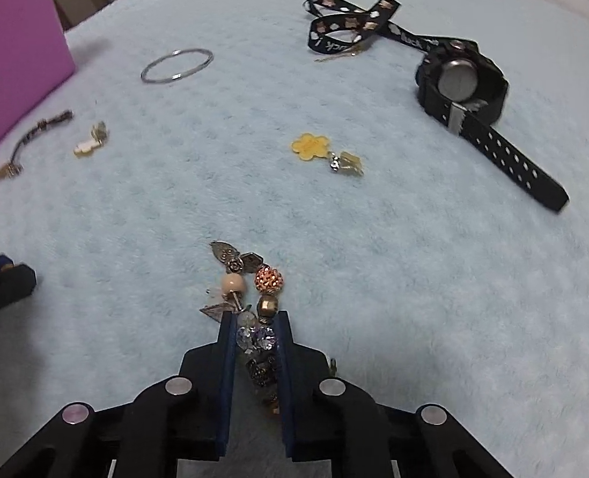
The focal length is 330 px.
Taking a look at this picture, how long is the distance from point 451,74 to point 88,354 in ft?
0.88

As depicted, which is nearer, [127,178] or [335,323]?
[335,323]

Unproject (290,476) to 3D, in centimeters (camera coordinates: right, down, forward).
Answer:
(0.1, 8.0, 9.1)

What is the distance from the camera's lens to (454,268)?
134 mm

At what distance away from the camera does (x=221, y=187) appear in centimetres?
16.7

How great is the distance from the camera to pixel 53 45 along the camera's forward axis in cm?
26.4

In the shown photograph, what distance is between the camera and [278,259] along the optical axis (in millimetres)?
140

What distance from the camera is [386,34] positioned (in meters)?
0.27

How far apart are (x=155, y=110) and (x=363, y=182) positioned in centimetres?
16.5

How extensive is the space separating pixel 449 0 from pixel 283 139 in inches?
19.30

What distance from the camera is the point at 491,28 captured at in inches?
12.88

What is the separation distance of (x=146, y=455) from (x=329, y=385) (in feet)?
0.16

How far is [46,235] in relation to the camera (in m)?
0.16

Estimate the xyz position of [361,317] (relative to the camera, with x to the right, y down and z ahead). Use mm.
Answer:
(27, 30, 124)

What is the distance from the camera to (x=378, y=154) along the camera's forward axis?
175 mm

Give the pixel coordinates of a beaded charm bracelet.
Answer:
(251,284)

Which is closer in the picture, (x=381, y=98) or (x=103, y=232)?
(x=103, y=232)

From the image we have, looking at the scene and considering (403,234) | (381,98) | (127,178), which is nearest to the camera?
(403,234)
